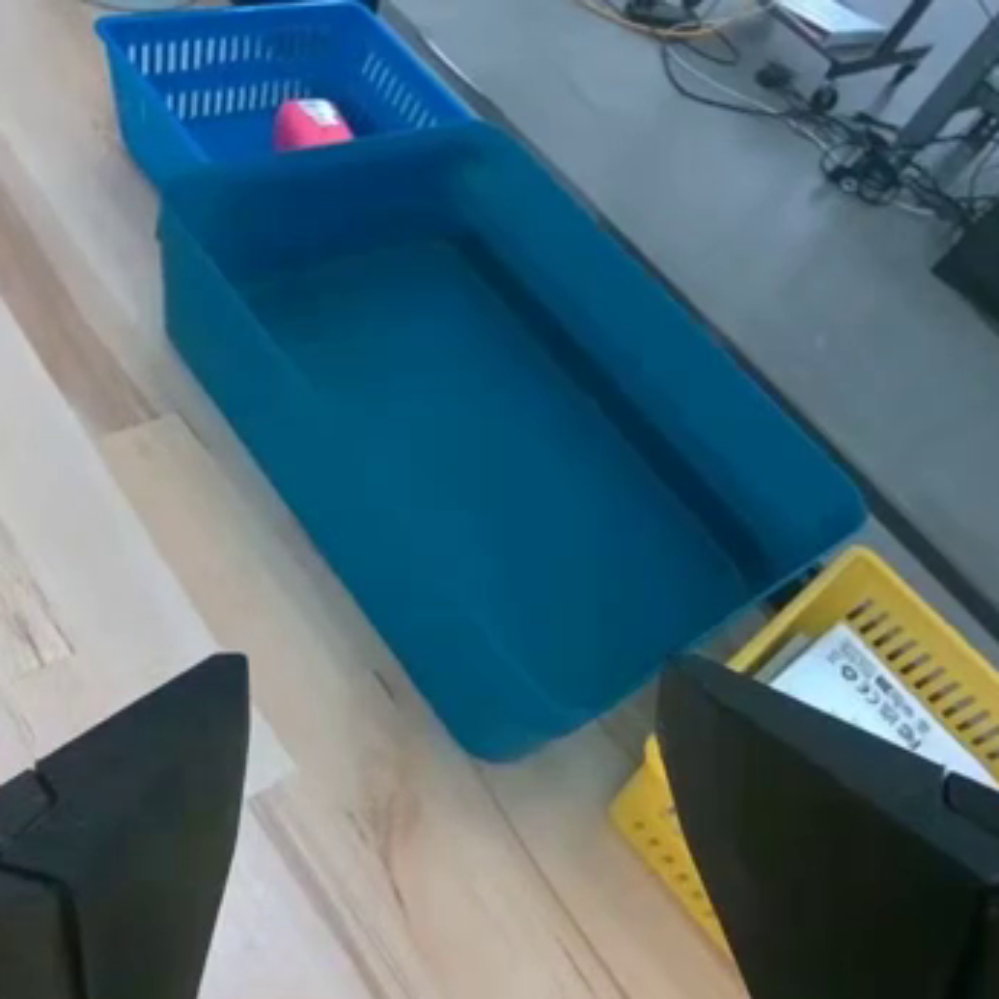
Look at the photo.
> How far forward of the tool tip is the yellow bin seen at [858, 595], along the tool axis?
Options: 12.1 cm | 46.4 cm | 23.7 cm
23.7 cm
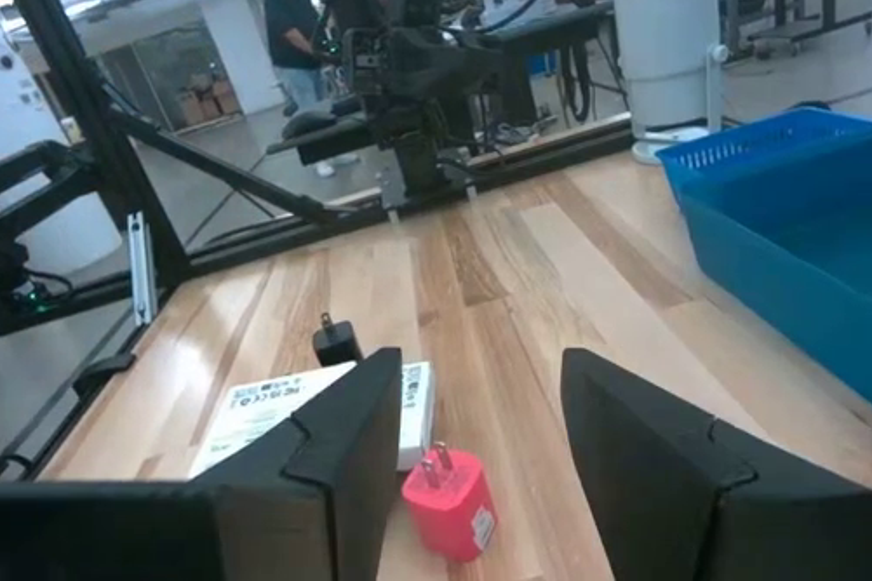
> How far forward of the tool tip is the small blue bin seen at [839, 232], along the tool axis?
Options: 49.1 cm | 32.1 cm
32.1 cm
